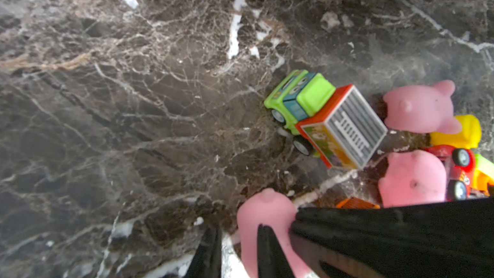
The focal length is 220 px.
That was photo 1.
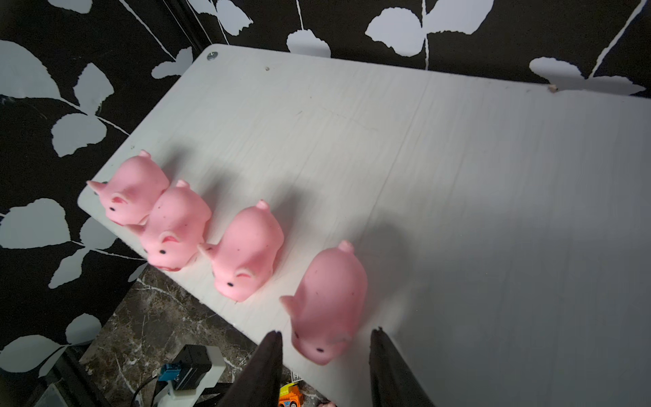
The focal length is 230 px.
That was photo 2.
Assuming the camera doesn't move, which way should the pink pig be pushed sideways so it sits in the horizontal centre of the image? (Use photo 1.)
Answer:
Left.
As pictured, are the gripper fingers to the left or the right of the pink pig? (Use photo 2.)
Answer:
Right.
